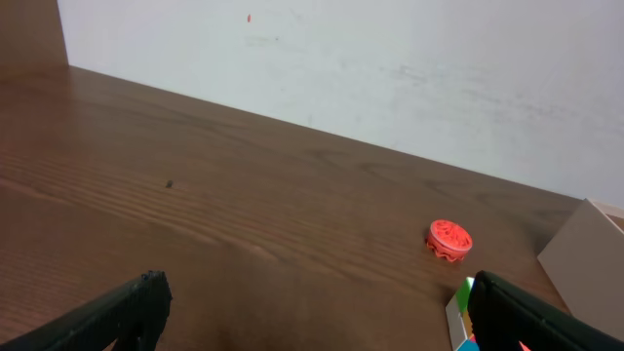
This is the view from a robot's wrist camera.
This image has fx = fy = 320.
What width must the gripper clear to close on the orange round toy?
A: 1.9 in B: 16.1 in C: 3.9 in D: 7.9 in
A

Range to the orange round toy?
A: 7.4 in B: 14.8 in
B

